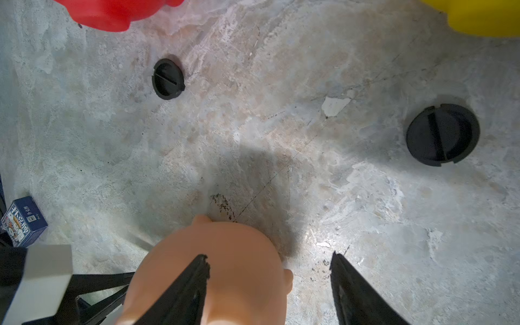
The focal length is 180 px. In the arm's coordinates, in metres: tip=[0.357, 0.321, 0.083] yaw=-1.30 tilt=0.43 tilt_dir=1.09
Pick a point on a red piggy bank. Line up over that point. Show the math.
Red piggy bank: at (105, 15)
Going straight down, the gripper lands at: (293, 204)
Gap right in the picture: about -0.123 m
Gap up in the picture: about 0.135 m
Picture right, in the arm's axes = (cos(yaw), sin(yaw)) = (cos(-1.30), sin(-1.30)) = (0.267, -0.964)
Picture up, in the arm's axes = (-sin(yaw), cos(yaw)) = (0.964, 0.267)
Move = gap right * picture right + gap up * picture up = -0.123 * (0.267, -0.964) + 0.135 * (0.964, 0.267) = (0.097, 0.155) m
New position = tip + move = (0.357, 0.321) + (0.097, 0.155) = (0.454, 0.476) m
Distance to move = sqrt(0.097^2 + 0.155^2) = 0.183 m
Lined up already (within 0.02 m)? 0.183 >= 0.02, so no
